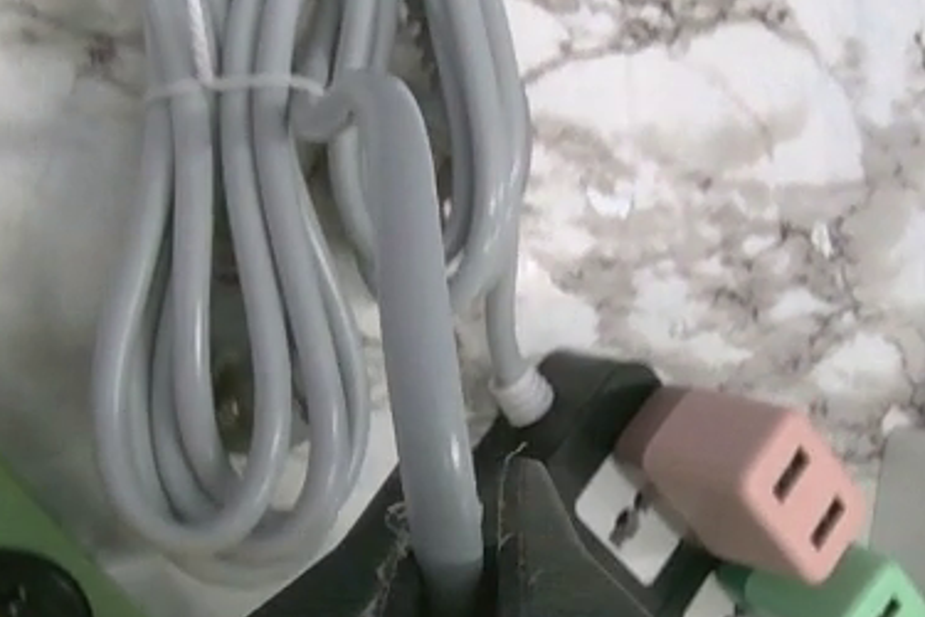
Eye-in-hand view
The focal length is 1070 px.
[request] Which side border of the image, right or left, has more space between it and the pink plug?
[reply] Left.
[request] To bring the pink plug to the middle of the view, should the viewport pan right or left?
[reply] Right.
